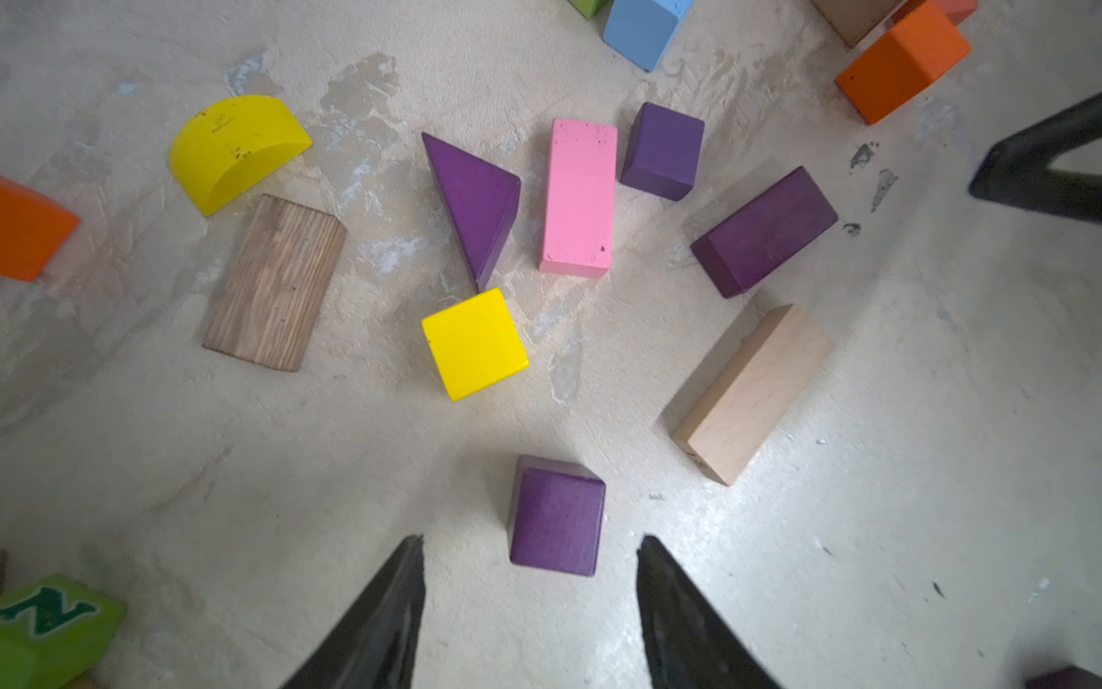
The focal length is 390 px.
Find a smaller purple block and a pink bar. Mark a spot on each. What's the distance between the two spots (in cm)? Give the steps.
Smaller purple block: at (661, 148), depth ≈ 16.7 cm
Pink bar: at (578, 197), depth ≈ 16.1 cm
Offset across the image ≈ 4.3 cm
Depth offset = 16.7 - 16.1 = 0.6 cm
Distance = √(offset across the image² + depth offset²) = √(4.3² + 0.6²) = 4.3 cm
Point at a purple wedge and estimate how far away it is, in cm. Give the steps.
Location: (477, 202)
Opposite edges: (449, 213), (521, 187)
Size in pixels = √((521 - 449)² + (213 - 187)²) = 77 px
Real size ≈ 2.8 cm
Distance = focal length × real size / size in pixels = 390 × 2.8 / 77 = 14.2 cm
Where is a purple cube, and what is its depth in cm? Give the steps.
Location: (557, 520)
Opposite edges: (510, 508), (601, 523)
Size in pixels = √((601 - 510)² + (523 - 508)²) = 92 px
Real size ≈ 3.2 cm
Distance = focal length × real size / size in pixels = 390 × 3.2 / 92 = 13.6 cm
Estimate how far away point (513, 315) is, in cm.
16.7
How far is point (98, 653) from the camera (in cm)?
13.5
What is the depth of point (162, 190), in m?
0.16
